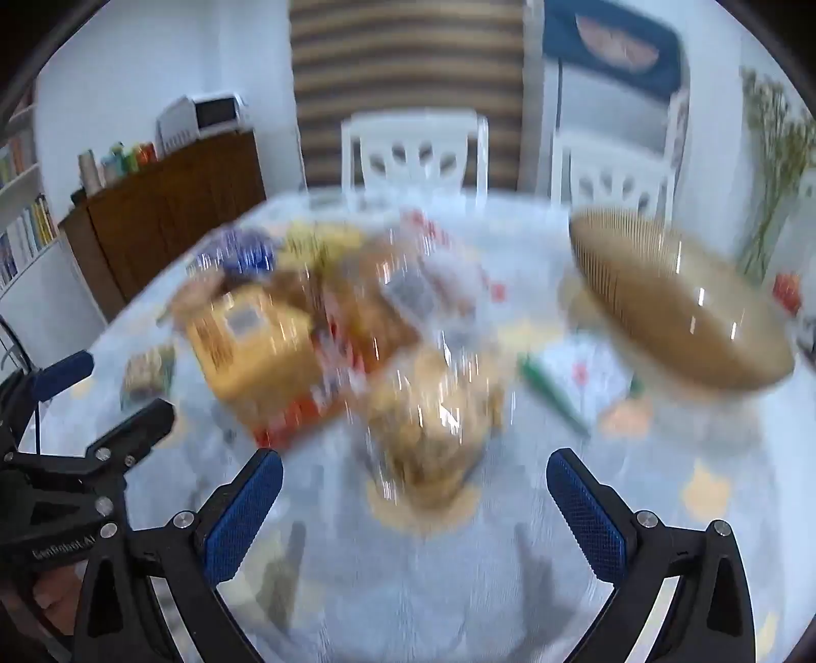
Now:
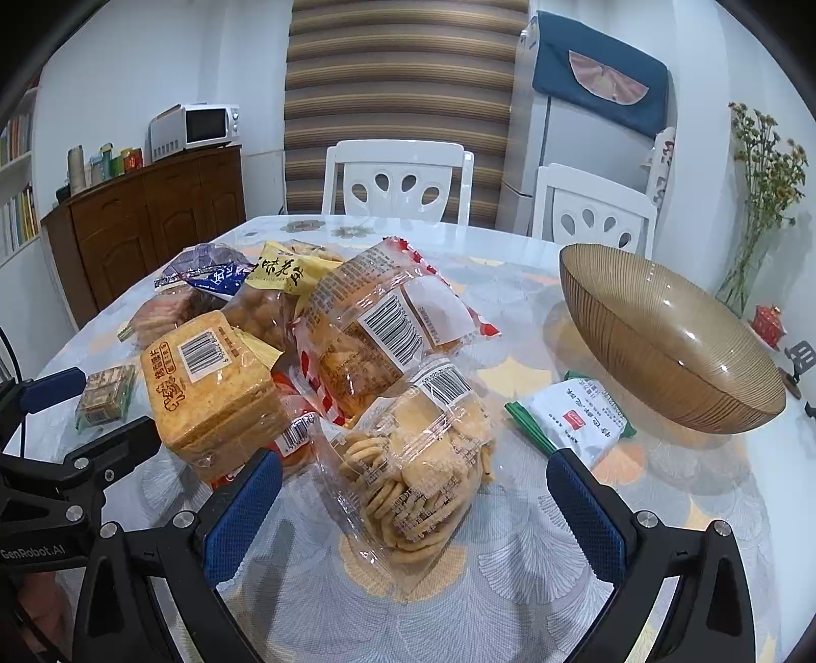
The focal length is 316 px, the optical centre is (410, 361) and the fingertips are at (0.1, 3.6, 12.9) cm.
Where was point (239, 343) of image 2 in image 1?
[275, 309]
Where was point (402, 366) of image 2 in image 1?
[419, 326]
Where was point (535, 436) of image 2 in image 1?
[545, 389]
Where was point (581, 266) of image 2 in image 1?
[592, 234]
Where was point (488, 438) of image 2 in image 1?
[498, 391]
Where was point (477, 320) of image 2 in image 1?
[490, 285]
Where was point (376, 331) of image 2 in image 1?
[396, 298]
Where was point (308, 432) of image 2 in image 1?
[339, 386]
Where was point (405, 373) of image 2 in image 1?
[421, 331]
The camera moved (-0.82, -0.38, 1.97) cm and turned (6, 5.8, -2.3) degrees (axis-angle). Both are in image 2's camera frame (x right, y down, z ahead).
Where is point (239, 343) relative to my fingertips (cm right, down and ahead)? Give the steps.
Same point in image 1: (275, 309)
Lens distortion: too large to triangulate
Depth by eye: about 12.7 cm
Right of the camera: about -7.6 cm
Down from the camera: about -0.8 cm
Offset = (right, down, depth) - fingertips = (-7.6, -0.8, 12.7) - (0.1, 3.6, 12.9) = (-7.7, -4.4, -0.2) cm
Between the fingers? no
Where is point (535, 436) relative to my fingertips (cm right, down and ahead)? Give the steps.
Same point in image 1: (545, 389)
Lens distortion: small
Corrected for the turn = (545, 389) rotated by (-6, -5.8, 2.3) degrees = (509, 426)
Shift in x = 509 - 535 = -26 px
Pixels from centre = 509 - 410 = 99 px
Depth = (focal length * move right - pixels from centre * move ahead) / shift = (316 * (-0.82) - 99 * 1.97) / (-26) = (-259.12 - 195.03) / (-26) = -454.15 / (-26) = 17.5 cm
Right of the camera: about 7.5 cm
Down from the camera: about 4.5 cm
Offset = (right, down, depth) - fingertips = (7.5, 4.5, 17.5) - (0.1, 3.6, 12.9) = (7.4, 0.9, 4.6) cm
Between the fingers? no
